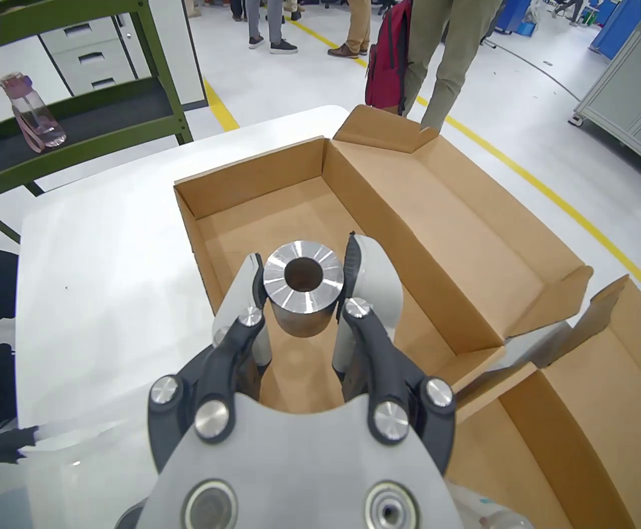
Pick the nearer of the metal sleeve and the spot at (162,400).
the spot at (162,400)
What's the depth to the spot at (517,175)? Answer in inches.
~53.8 inches
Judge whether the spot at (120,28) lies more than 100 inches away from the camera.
no
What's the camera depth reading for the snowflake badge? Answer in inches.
no snowflake badge in this image
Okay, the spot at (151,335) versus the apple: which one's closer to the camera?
not visible
